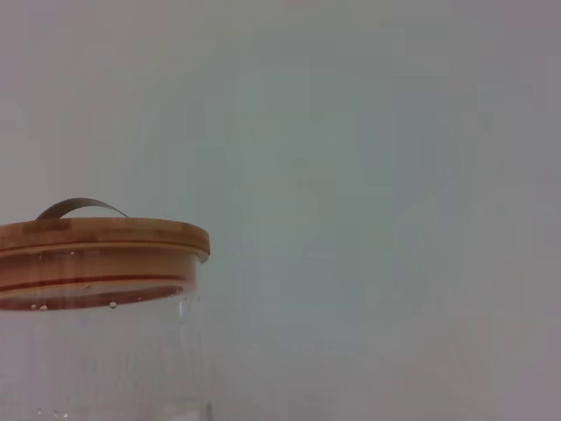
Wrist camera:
* **depth of the spot at (216, 118):** 20.0 in
* **spatial distance the spot at (435, 132) to the spot at (216, 118):** 8.0 in
* **estimated depth of the spot at (311, 337):** 18.3 in
* **est. distance the spot at (330, 299) to the spot at (323, 384):** 2.8 in
* **the spot at (173, 276) distance from lens:** 12.2 in
* **the spot at (383, 164) camera range:** 18.6 in
* **3D dist the spot at (311, 337) to the spot at (173, 276):** 7.5 in
* **camera range to the spot at (435, 132):** 18.3 in
